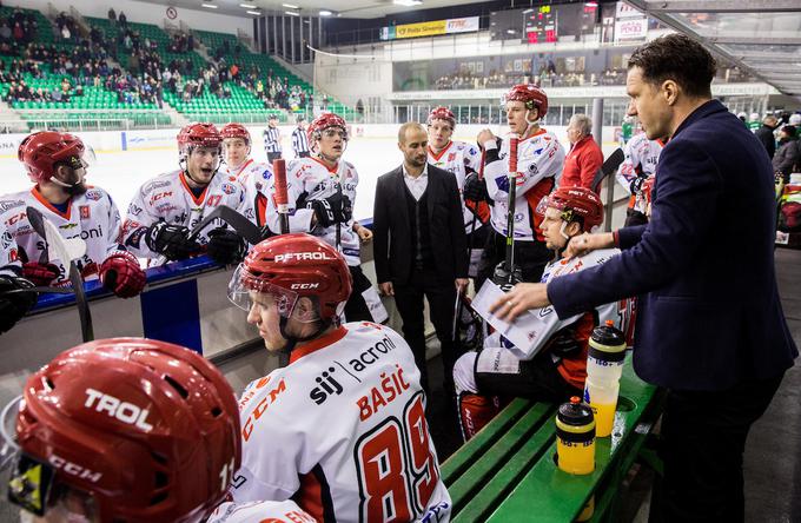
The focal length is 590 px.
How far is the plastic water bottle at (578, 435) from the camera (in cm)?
196.3
